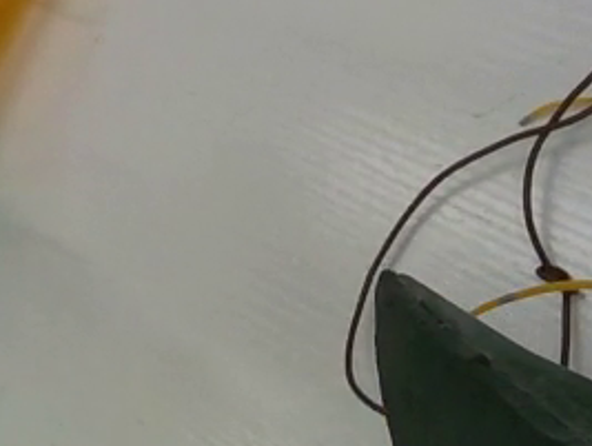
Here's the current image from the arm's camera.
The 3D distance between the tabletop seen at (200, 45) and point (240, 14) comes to 1.7 cm.
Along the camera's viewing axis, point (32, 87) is 32.7 cm out.
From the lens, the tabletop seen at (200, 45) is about 28.9 cm away.
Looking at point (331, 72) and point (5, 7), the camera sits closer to point (331, 72).
